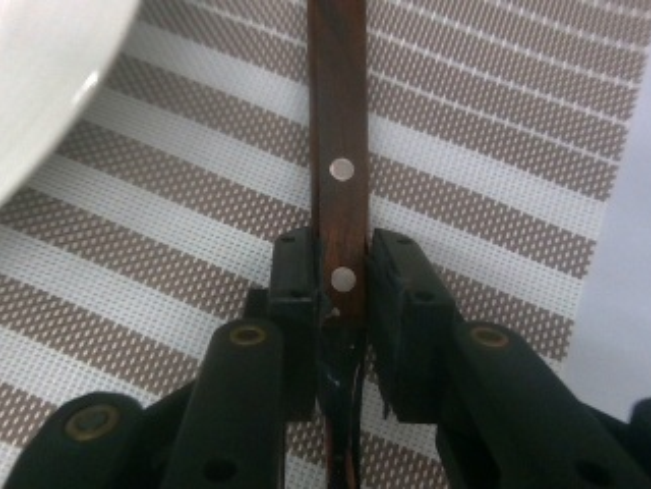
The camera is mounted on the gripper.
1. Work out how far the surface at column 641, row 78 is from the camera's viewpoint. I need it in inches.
5.3 inches
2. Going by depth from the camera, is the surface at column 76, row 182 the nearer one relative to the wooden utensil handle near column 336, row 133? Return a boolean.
false
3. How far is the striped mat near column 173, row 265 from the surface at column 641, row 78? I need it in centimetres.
14.4 centimetres
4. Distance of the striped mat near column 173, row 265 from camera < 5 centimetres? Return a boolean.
false
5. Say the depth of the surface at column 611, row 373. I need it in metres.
0.116 metres
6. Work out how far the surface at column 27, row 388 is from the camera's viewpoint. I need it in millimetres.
101 millimetres
